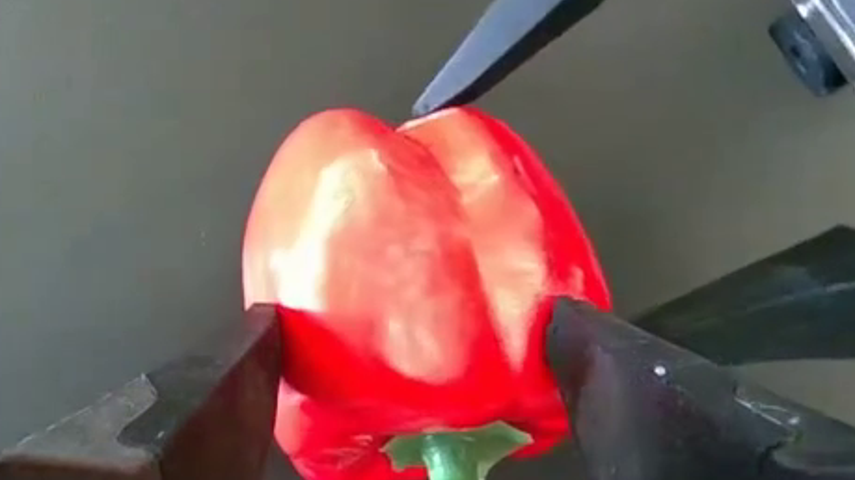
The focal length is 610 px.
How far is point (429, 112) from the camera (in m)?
0.127
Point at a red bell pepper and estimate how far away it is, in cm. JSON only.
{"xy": [416, 240], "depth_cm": 9.9}
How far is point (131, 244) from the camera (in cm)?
16.1
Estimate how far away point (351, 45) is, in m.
0.195
